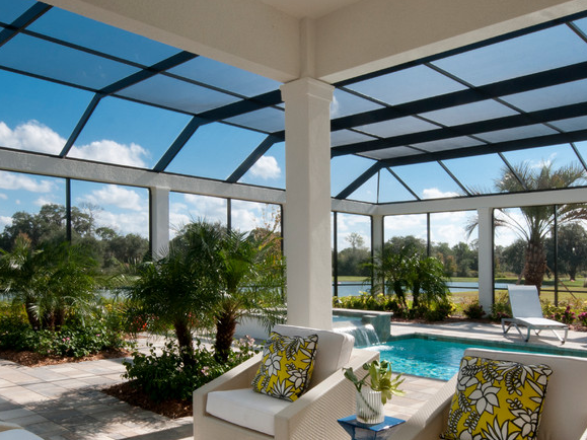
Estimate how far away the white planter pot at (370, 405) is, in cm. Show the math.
Opposite edges: (367, 386), (367, 424)
True size ≈ 21.4 cm
Size in the image = 424 - 386 = 38 px
Focal length ≈ 570 px
Distance = focal length · true size / size in the image = 570 · 21.4 / 38 = 321.0 cm
